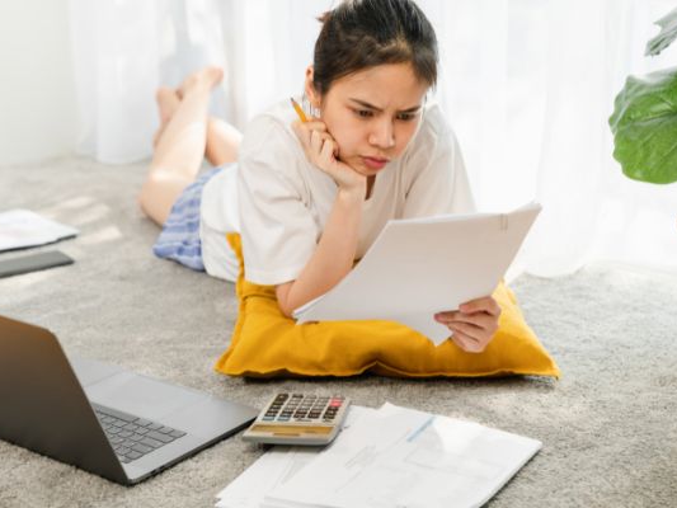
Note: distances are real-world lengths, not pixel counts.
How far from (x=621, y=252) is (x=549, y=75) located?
40 centimetres

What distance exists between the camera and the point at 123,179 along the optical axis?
9.93 ft

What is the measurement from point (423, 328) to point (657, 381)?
397mm

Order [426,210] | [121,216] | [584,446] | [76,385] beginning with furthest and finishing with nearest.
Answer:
[121,216]
[426,210]
[584,446]
[76,385]

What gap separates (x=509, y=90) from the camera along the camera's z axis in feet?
7.67

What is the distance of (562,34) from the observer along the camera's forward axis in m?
2.15

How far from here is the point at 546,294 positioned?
2120mm

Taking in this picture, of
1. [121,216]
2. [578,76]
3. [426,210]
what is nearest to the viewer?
[426,210]

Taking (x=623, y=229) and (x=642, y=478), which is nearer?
(x=642, y=478)

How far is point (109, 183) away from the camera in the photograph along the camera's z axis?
9.79 ft

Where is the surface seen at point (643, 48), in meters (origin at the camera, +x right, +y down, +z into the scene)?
(0.60, -0.40, 2.17)

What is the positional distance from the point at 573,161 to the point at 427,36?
29.1 inches

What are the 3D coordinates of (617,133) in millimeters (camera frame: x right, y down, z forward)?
(443, -190, 1742)

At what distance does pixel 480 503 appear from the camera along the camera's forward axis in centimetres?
131

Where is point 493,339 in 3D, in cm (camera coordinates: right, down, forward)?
(24, 13, 168)

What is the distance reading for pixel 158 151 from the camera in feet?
8.66

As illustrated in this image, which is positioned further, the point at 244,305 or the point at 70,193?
the point at 70,193

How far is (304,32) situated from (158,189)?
55cm

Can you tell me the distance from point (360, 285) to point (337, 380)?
0.30m

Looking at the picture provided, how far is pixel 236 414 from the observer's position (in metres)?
1.57

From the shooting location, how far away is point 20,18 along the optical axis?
318 centimetres

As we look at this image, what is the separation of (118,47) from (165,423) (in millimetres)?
1886

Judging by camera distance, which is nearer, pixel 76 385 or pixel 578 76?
pixel 76 385
